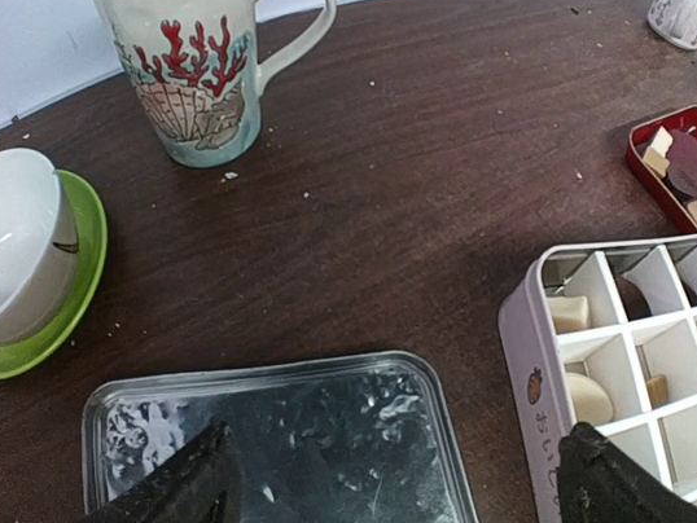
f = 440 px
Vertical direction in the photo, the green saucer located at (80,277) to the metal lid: down.
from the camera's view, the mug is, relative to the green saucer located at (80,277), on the right.
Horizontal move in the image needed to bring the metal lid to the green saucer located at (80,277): left.
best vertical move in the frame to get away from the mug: down
